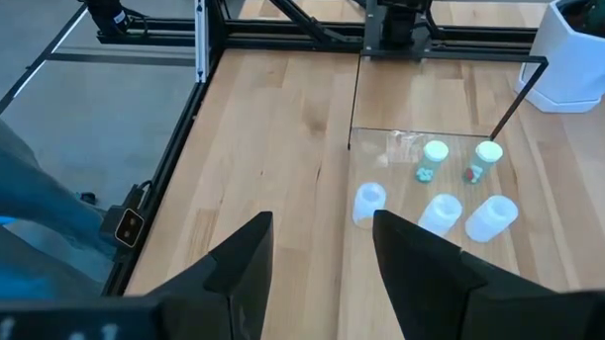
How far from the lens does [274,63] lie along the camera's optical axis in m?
0.646

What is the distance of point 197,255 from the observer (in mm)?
439

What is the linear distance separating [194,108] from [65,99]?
1812mm

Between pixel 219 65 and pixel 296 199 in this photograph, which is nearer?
pixel 296 199

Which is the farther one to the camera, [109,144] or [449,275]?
[109,144]

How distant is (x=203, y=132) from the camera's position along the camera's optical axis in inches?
22.03

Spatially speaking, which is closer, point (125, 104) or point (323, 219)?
point (323, 219)

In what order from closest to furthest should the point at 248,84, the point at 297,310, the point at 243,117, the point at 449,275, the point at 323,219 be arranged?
the point at 449,275
the point at 297,310
the point at 323,219
the point at 243,117
the point at 248,84

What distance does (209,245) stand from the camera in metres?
0.446

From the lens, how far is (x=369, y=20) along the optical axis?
0.651 meters

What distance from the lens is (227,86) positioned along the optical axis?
62.0cm

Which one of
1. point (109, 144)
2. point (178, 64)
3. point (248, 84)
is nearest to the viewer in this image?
point (248, 84)

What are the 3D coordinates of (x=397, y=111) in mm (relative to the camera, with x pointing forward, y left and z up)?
(558, -164, 102)

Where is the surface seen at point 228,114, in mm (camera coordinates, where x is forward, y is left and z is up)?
(580, 135, 101)

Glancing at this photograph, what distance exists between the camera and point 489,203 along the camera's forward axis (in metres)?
0.344

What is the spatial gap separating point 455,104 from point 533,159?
0.485 ft

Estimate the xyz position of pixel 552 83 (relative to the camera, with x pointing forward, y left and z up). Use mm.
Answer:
(504, -391, 136)

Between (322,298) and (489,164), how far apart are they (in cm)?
25.8

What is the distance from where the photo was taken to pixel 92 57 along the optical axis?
210.4 centimetres

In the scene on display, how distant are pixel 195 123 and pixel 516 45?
62.6 cm

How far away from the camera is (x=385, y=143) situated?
46.7 centimetres

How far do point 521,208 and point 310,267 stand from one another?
0.305 metres

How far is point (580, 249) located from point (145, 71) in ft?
7.137
